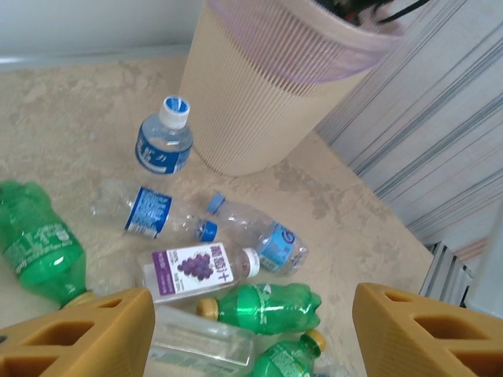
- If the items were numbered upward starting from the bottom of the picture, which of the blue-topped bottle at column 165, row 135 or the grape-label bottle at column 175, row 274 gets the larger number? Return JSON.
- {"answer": "the blue-topped bottle"}
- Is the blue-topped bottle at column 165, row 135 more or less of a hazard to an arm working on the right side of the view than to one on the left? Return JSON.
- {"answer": "less"}
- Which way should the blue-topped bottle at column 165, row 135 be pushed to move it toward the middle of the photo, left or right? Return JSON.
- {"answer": "right"}
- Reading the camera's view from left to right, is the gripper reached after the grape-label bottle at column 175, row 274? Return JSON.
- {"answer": "yes"}
